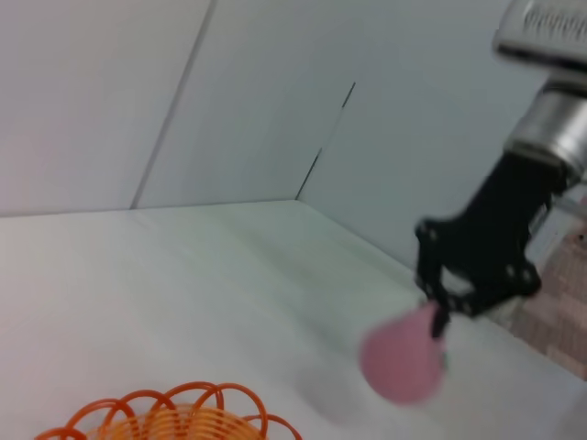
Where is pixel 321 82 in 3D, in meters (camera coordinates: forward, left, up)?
(0.778, -0.047, 0.194)

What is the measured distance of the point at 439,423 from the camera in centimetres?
48.6

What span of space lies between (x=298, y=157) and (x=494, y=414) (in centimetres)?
45.0

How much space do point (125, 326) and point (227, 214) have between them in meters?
0.320

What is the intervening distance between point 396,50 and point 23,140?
1.816 feet

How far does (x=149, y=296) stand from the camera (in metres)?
0.461

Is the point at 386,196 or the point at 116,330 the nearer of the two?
the point at 116,330

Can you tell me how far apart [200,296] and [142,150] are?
0.170 meters

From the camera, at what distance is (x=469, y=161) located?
0.802 metres

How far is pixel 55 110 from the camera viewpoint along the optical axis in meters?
0.462

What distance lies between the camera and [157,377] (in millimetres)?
378

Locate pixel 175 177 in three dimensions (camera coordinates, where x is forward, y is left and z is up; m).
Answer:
(0.636, 0.127, 0.051)

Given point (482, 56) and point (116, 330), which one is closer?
point (116, 330)

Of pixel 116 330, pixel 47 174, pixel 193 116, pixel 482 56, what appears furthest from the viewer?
pixel 482 56

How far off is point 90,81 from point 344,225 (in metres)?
0.512

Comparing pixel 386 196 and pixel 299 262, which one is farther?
pixel 386 196

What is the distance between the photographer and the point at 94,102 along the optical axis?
487mm

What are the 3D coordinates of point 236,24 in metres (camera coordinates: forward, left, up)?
(0.578, 0.053, 0.204)

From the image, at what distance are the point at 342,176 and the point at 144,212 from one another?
0.374 meters

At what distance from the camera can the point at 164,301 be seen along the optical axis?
1.530 ft

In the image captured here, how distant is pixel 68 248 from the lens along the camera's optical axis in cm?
47.5

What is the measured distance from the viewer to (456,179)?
814 mm

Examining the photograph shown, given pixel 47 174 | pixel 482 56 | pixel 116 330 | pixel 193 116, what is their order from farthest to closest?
pixel 482 56, pixel 193 116, pixel 47 174, pixel 116 330
